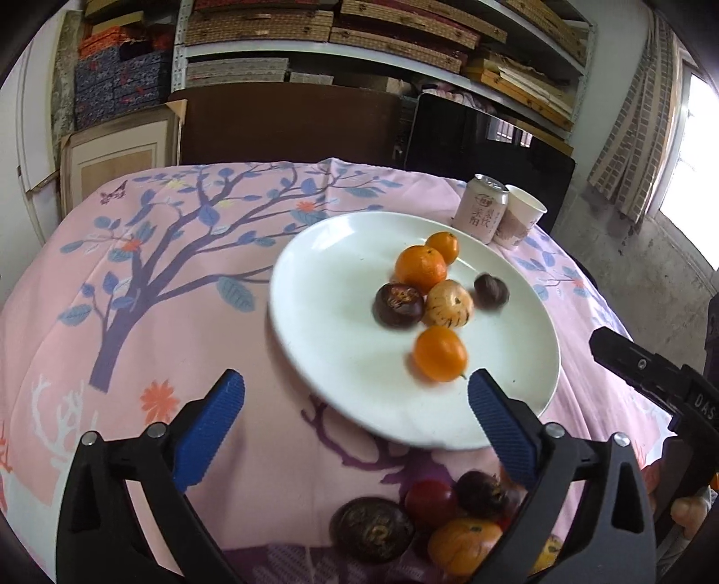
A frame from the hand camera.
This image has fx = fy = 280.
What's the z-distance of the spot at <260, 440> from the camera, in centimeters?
14.4 centimeters.

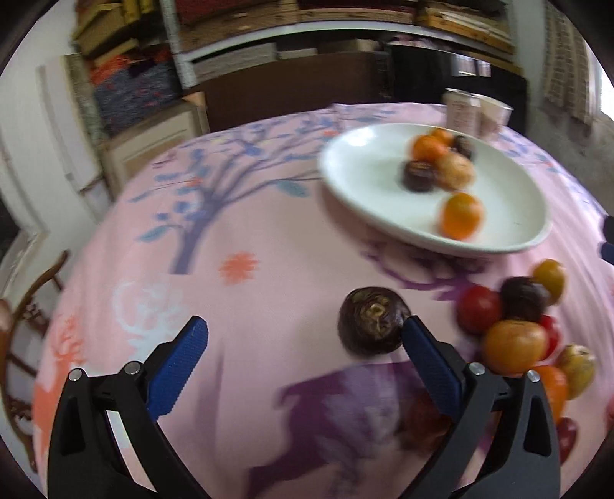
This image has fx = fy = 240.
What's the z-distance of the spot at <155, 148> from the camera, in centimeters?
91.3 centimeters.

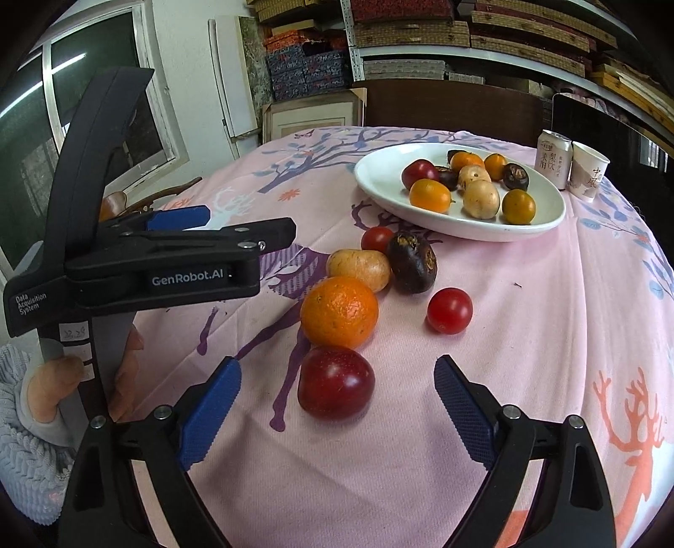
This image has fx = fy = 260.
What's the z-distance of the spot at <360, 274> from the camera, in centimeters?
16.4 centimeters.

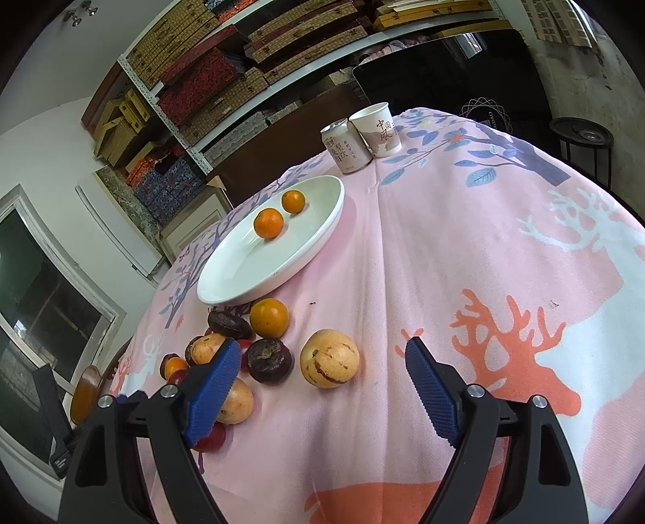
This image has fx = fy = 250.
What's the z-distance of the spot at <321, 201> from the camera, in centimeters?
36.2 centimeters.

